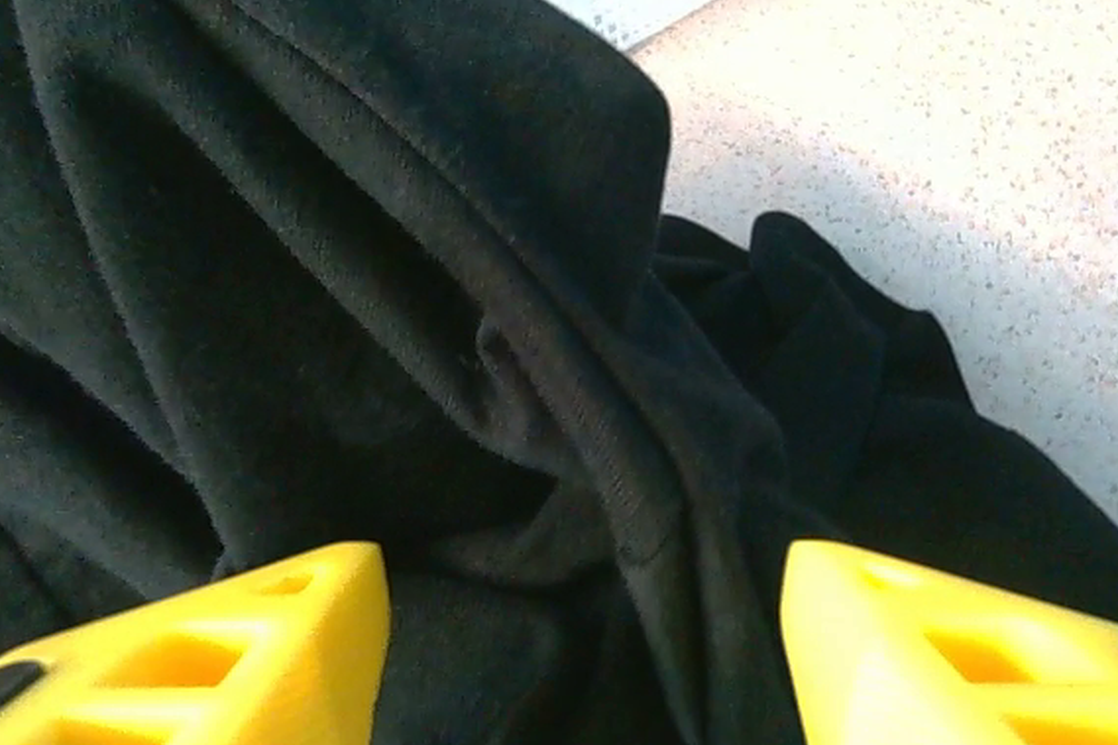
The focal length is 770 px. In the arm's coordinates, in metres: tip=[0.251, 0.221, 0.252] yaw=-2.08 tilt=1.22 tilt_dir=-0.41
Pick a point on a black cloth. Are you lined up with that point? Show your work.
Black cloth: at (531, 307)
Where the gripper would land if it went straight down: below the picture
Gap right in the picture ≈ 0.001 m
Gap up in the picture ≈ 0.021 m
Picture right, in the arm's axes = (cos(yaw), sin(yaw)) = (cos(-2.08), sin(-2.08)) = (-0.487, -0.873)
Picture up, in the arm's axes = (-sin(yaw), cos(yaw)) = (0.873, -0.487)
Move = gap right × picture right + gap up × picture up = 0.001 × (-0.487, -0.873) + 0.021 × (0.873, -0.487) = (0.018, -0.011) m
New position = tip + move = (0.251, 0.221) + (0.018, -0.011) = (0.269, 0.210) m
Length of the move = √(0.018² + (-0.011)²) = 0.021 m
Lined up (within 0.02 m)? 0.021 ≥ 0.02, so no
